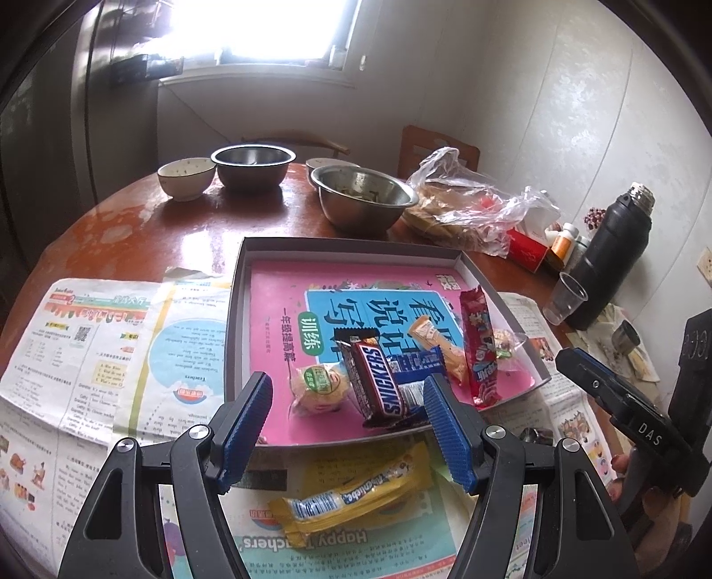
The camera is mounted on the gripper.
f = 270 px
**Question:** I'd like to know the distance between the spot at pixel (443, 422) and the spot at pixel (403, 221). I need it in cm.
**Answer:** 43.6 centimetres

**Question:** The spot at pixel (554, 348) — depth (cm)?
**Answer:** Its depth is about 32.8 centimetres.

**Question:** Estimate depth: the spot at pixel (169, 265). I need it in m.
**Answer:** Looks like 0.285 metres.

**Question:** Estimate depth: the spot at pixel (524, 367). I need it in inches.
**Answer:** Approximately 10.3 inches.

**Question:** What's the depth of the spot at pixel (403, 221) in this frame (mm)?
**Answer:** Depth: 476 millimetres.

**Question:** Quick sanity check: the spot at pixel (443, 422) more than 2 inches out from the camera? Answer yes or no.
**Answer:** Yes

